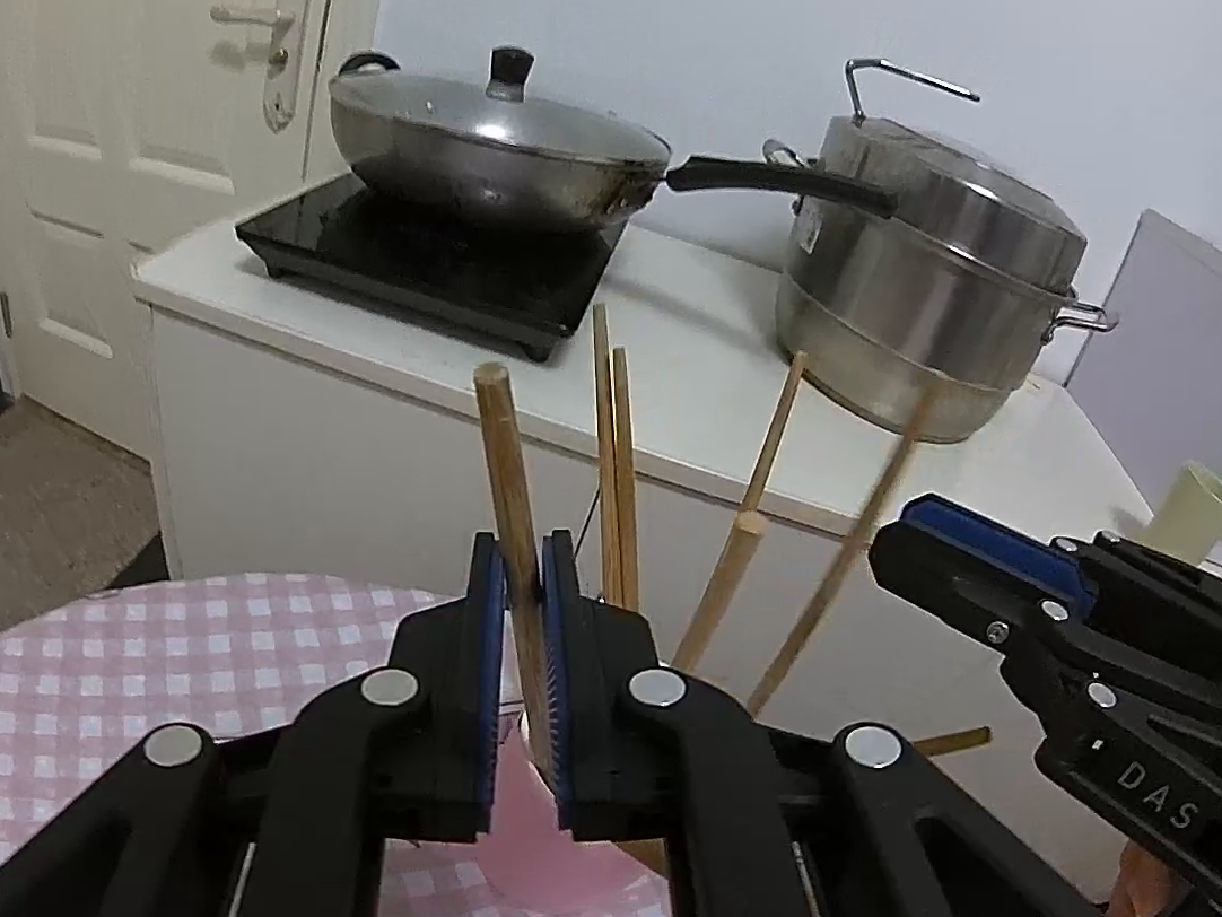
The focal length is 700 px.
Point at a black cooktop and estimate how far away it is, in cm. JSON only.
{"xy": [513, 290], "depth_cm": 52.6}
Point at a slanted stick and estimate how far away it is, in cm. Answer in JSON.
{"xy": [513, 540], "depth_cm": 12.2}
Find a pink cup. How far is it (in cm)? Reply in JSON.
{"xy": [531, 861], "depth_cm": 22.1}
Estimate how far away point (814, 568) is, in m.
0.46
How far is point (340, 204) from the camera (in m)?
0.59
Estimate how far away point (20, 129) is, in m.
1.07
